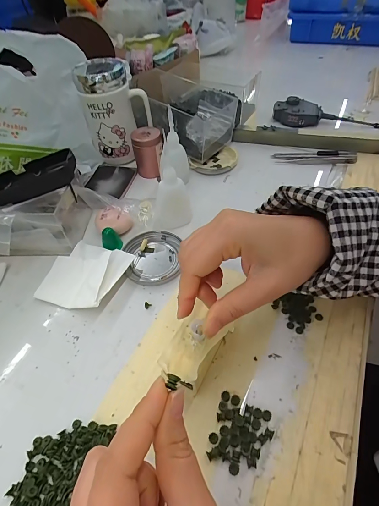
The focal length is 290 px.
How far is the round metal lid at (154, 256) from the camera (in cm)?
34.6
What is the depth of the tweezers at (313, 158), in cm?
46.9
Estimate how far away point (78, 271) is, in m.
0.315
